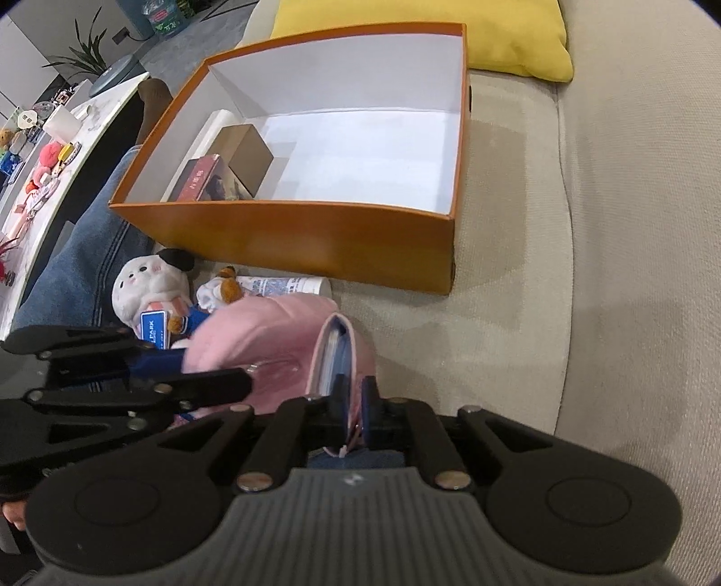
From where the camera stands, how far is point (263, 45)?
26.3 centimetres

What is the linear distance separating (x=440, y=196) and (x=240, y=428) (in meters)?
0.258

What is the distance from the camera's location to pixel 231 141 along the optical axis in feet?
0.974

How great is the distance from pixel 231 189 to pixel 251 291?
98mm

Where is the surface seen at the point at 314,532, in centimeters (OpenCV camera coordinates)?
(-0.6, 3.6, 4.4)

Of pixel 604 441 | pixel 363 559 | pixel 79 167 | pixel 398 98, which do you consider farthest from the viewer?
pixel 79 167

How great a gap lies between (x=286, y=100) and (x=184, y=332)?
28.9cm

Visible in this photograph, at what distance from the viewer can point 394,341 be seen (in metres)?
0.266

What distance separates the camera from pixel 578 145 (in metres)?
0.262

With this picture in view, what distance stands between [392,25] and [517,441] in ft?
1.037

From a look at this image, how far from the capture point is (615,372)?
0.175m

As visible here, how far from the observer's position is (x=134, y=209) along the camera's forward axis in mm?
233

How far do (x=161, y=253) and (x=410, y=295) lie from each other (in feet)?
0.814

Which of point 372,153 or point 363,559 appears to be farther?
point 372,153

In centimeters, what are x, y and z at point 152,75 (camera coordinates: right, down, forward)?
(-139.4, -161.9, 160.4)

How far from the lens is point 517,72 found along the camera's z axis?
0.319 m

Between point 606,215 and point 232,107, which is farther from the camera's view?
point 232,107

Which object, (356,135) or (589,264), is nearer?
(589,264)

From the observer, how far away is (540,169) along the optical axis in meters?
0.283

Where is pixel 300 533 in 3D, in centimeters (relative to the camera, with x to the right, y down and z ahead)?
(-0.8, 3.6, 4.4)

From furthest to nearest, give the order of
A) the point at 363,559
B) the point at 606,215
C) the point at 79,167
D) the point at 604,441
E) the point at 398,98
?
1. the point at 79,167
2. the point at 398,98
3. the point at 606,215
4. the point at 604,441
5. the point at 363,559

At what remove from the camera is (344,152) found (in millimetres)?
321

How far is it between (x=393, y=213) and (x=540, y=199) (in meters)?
0.206
